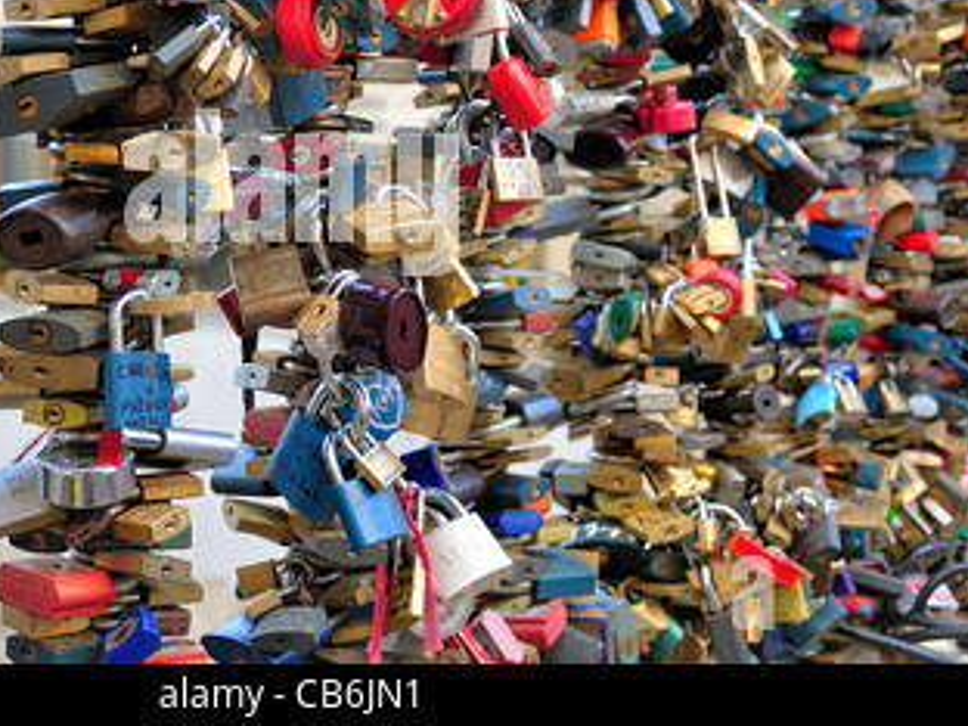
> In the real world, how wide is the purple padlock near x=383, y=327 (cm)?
4cm.
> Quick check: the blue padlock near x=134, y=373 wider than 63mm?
No.
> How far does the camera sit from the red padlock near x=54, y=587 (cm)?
126cm.
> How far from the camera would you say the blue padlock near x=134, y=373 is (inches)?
50in.
